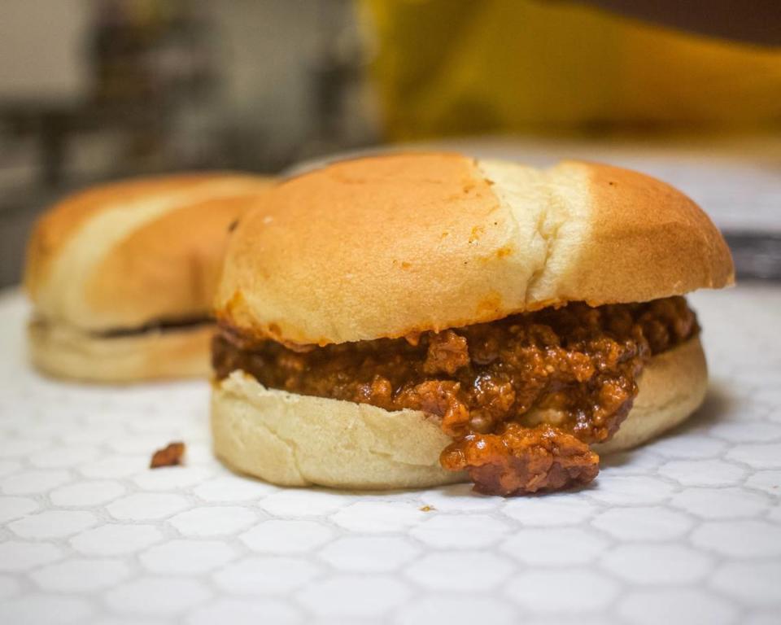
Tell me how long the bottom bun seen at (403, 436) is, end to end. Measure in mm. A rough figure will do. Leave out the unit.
103
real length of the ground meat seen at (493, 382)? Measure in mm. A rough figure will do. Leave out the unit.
98
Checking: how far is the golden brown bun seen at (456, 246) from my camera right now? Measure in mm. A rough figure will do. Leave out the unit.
273
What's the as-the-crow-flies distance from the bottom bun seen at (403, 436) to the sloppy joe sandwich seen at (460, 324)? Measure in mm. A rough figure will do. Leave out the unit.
26
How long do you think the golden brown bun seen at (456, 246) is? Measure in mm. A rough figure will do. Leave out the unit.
102
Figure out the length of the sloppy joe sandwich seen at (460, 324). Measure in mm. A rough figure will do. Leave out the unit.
108
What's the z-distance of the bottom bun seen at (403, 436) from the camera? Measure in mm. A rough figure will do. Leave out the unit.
276
